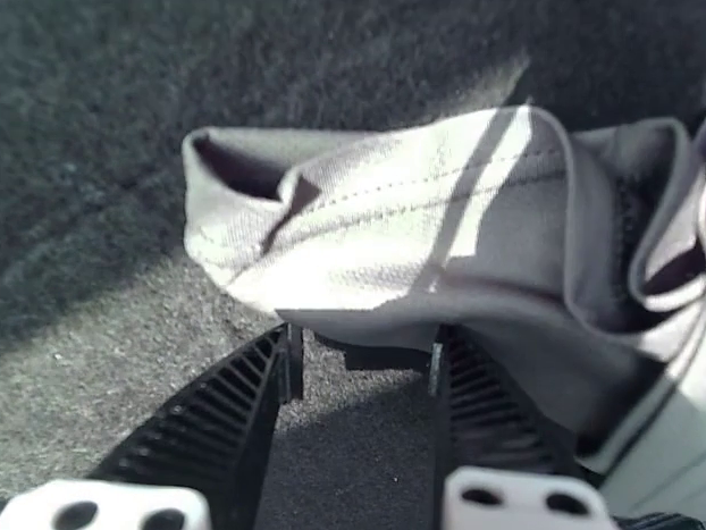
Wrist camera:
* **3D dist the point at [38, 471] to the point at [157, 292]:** 89 millimetres
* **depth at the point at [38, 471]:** 169 millimetres
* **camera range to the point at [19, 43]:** 97 millimetres
